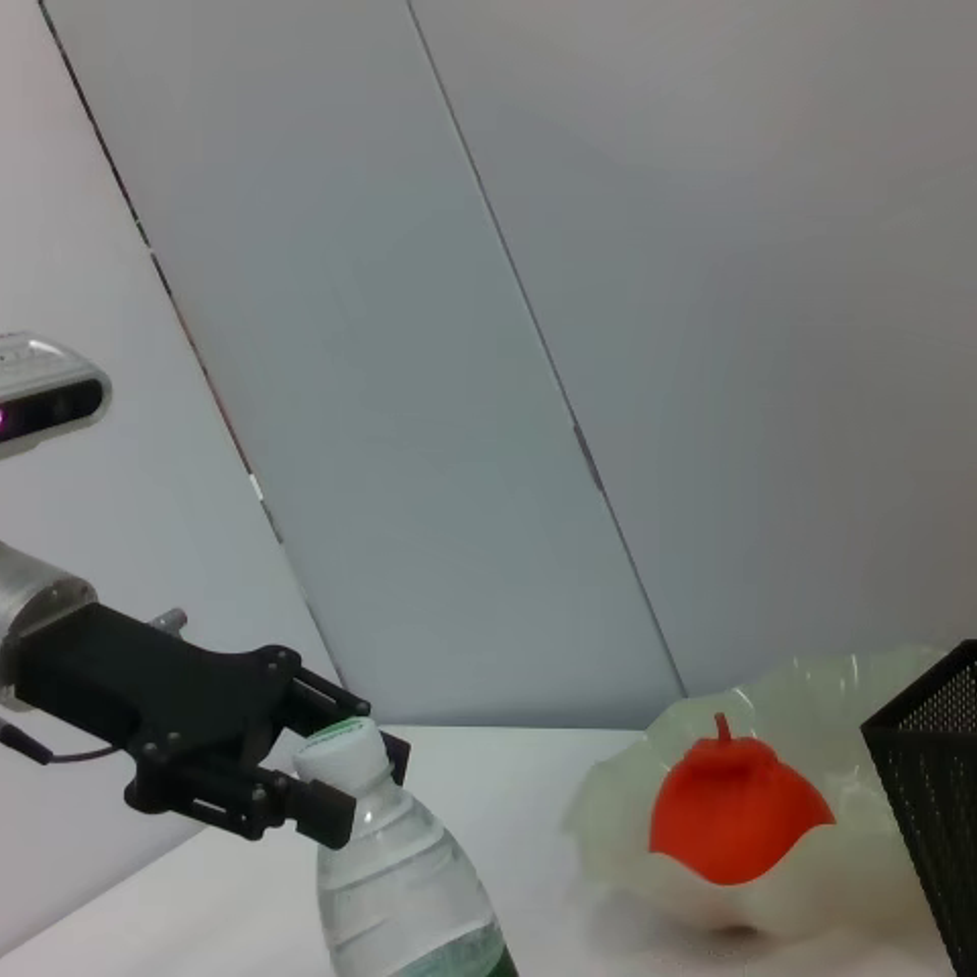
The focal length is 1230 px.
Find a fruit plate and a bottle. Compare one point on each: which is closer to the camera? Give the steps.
Fruit plate: pixel (847, 874), depth ≈ 50.0 cm
Bottle: pixel (404, 900), depth ≈ 44.0 cm
Comparison: 44.0 < 50.0
Closer to the camera: bottle
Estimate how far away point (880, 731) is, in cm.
43.4
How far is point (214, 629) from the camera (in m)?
1.07
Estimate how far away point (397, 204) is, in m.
0.84
